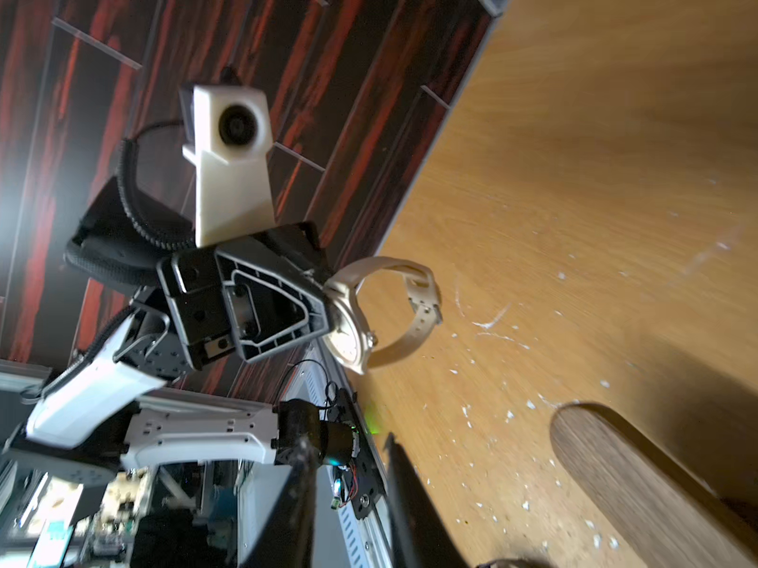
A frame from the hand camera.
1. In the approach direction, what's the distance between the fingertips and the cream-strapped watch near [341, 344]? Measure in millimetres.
50
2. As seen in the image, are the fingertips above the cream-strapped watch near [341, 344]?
no
